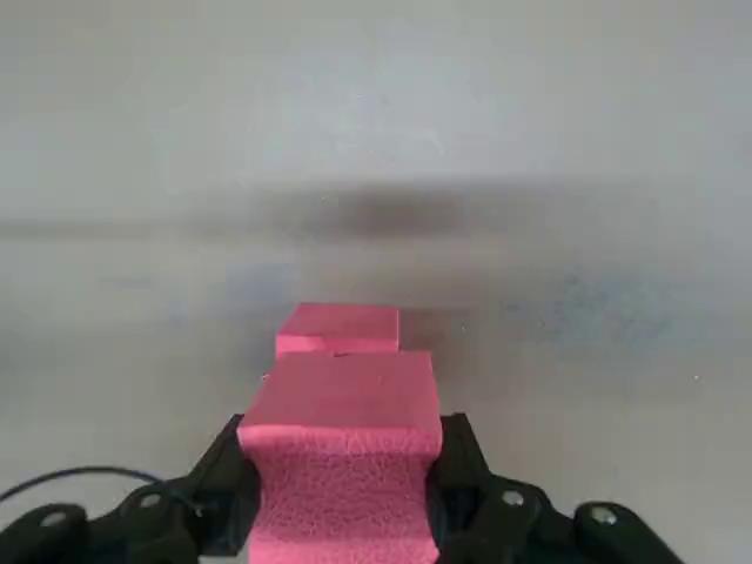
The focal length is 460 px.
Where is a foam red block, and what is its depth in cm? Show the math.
Location: (341, 431)
Edge pixels: (249, 457), (436, 457)
Apparent size = 436 - 249 = 187 px
Real size ≈ 4.8 cm
Depth = focal length · real size / apparent size = 460 · 4.8 / 187 = 11.8 cm
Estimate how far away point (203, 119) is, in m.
0.258
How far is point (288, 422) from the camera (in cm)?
11.8
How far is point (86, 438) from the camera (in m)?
0.312
